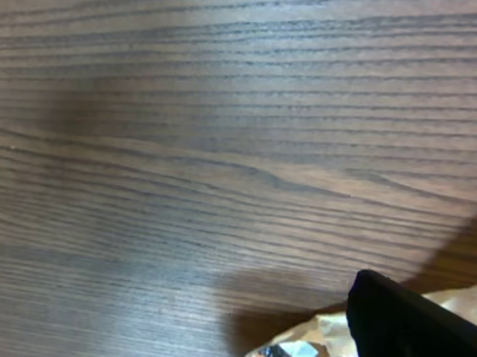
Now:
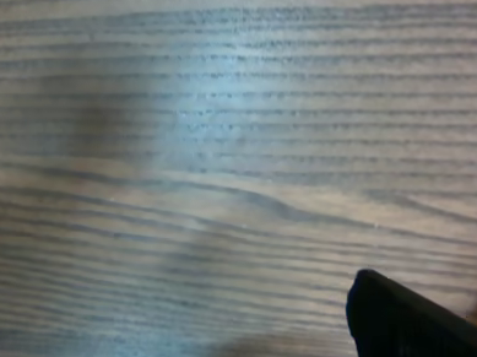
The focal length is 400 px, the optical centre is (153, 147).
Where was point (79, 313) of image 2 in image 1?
[121, 246]
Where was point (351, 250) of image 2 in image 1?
[328, 214]
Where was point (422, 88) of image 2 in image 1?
[404, 88]
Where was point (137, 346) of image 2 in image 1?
[163, 270]
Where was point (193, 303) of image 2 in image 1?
[203, 244]
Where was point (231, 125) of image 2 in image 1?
[238, 116]
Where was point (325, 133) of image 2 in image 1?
[315, 123]
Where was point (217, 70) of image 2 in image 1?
[229, 73]
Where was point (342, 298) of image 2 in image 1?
[319, 248]
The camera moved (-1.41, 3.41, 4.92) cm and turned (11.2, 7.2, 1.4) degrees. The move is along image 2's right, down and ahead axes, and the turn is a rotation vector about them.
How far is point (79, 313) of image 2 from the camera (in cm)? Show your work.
Match in image 1: (121, 246)
Lens distortion: small
Without the rotation = (121, 246) rotated by (-11.2, -7.2, -1.4) degrees = (69, 339)
Disparity in y = 339 - 313 = 26 px
Pixels from centre = 339 - 147 = 192 px
Depth = (focal length * move down - pixels from centre * move ahead) / disparity = (400 * 3.41 - 192 * 4.92) / 26 = (1364 - 944.64) / 26 = 419.36 / 26 = 16.1 cm
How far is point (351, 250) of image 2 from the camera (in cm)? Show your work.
Match in image 1: (328, 214)
Lens distortion: small
Without the rotation = (328, 214) rotated by (-11.2, -7.2, -1.4) degrees = (281, 289)
Disparity in x = 281 - 351 = -70 px
Pixels from centre = 281 - 153 = 128 px
Depth = (focal length * move right - pixels from centre * move ahead) / disparity = (400 * (-1.41) - 128 * 4.92) / (-70) = (-564 - 629.76) / (-70) = -1193.76 / (-70) = 17.1 cm
